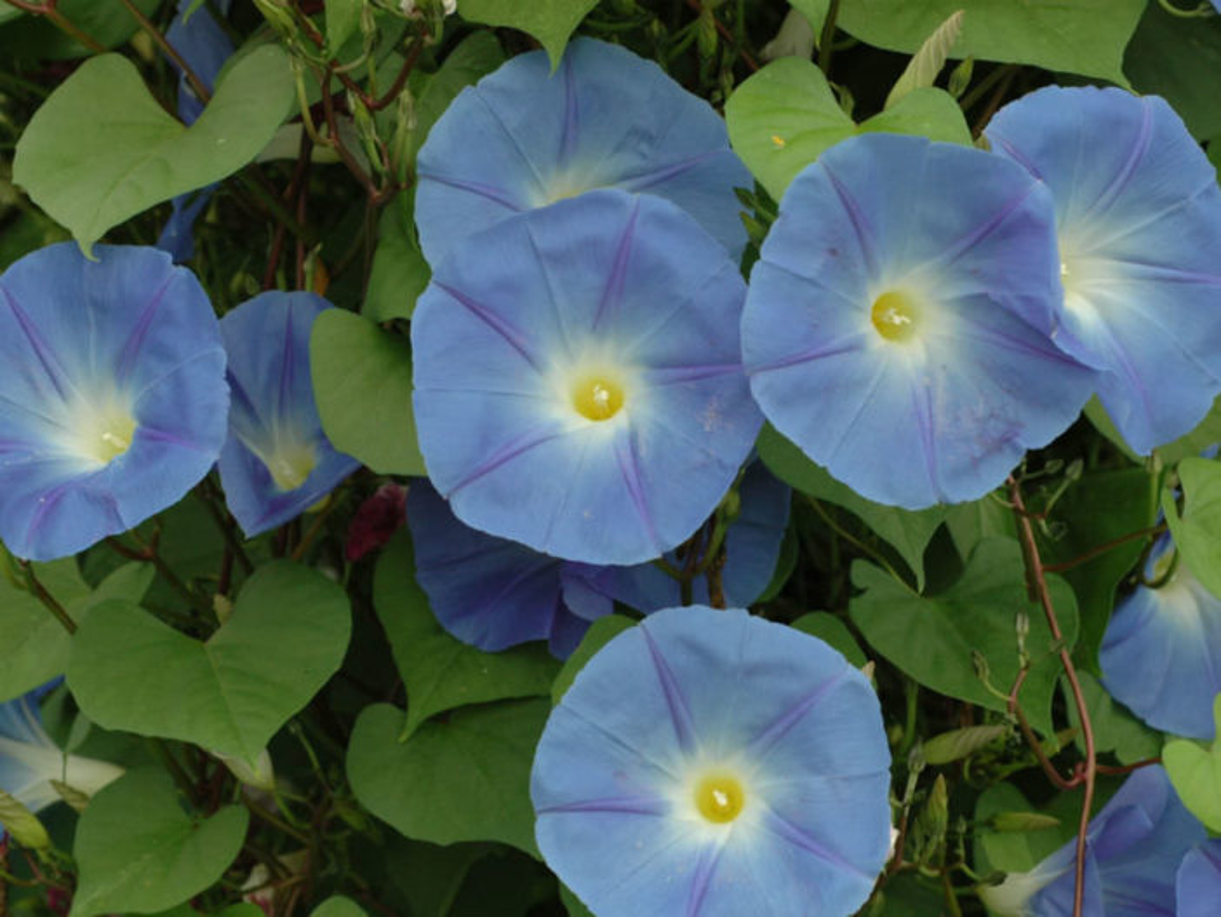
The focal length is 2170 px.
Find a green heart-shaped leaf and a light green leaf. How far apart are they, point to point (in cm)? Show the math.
Green heart-shaped leaf: at (218, 667), depth ≈ 50.7 cm
Light green leaf: at (141, 140), depth ≈ 51.3 cm
Difference in the image plane ≈ 12.6 cm
Depth difference = 51.3 − 50.7 = 0.6 cm
Distance = √(difference in the image plane² + depth difference²) = √(12.6² + 0.6²) = 12.6 cm
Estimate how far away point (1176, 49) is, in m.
0.552
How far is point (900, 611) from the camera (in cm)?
53.0
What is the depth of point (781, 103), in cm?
47.1
